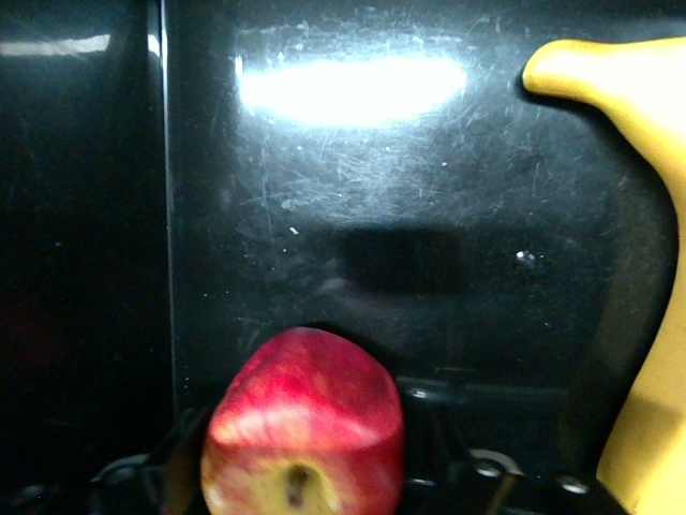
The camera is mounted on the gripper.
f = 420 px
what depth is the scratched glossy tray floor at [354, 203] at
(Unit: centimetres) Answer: 16.7 cm.
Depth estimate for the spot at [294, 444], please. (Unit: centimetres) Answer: The depth is 11.7 cm.
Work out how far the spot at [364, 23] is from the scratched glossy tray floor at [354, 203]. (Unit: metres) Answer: Around 0.066 m.
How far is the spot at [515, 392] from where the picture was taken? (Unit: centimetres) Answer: The spot at [515, 392] sits about 17.7 cm away.
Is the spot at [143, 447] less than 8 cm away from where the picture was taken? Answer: No
